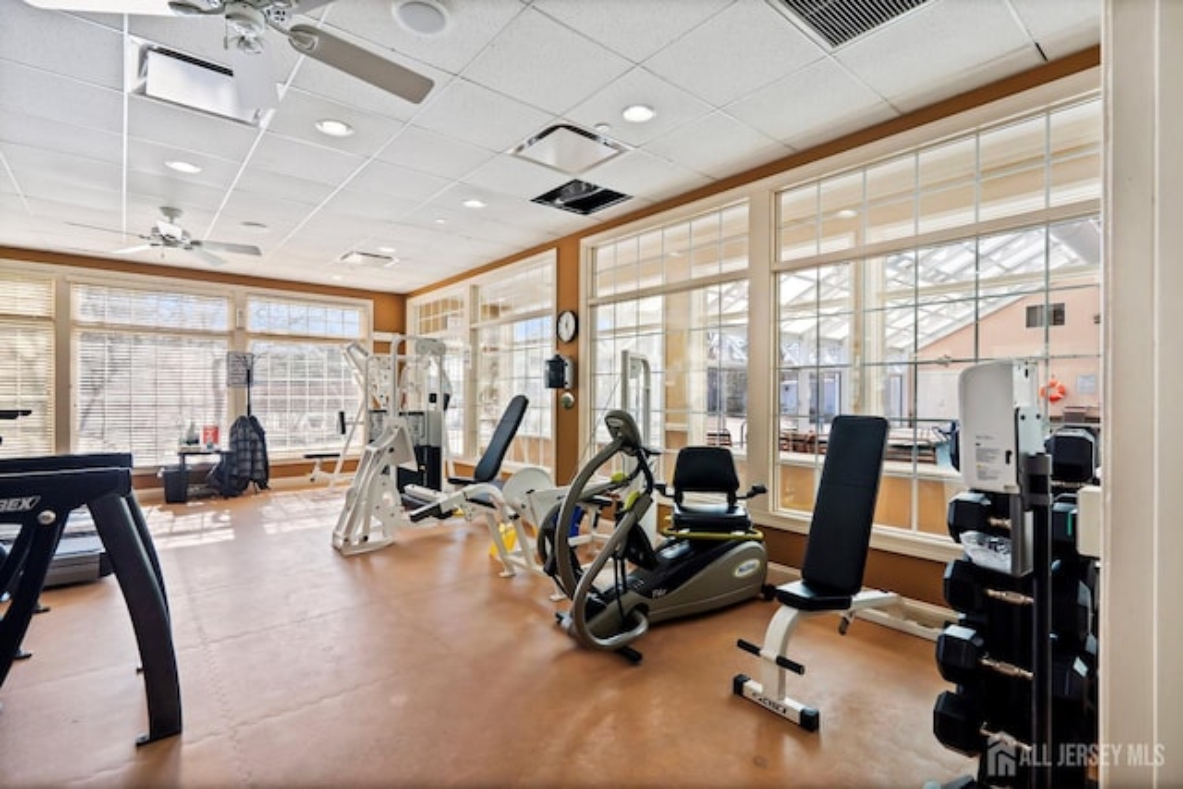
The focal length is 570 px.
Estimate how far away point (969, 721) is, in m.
1.76
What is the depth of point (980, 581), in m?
1.76
